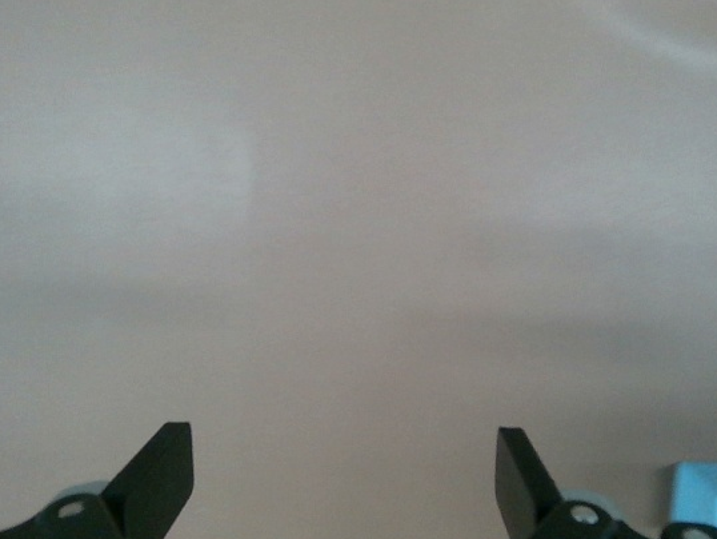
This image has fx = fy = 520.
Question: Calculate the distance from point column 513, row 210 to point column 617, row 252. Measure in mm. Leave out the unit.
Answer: 107

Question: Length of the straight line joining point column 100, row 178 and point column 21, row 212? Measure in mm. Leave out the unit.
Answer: 82

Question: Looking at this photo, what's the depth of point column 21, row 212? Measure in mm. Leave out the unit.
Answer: 487

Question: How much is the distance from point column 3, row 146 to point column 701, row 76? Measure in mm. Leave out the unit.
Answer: 641

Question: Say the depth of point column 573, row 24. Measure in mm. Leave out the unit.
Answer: 449

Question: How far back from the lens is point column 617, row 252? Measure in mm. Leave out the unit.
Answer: 473

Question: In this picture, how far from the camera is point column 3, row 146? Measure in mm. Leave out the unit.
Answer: 480

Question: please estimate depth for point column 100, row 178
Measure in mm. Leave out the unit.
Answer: 481

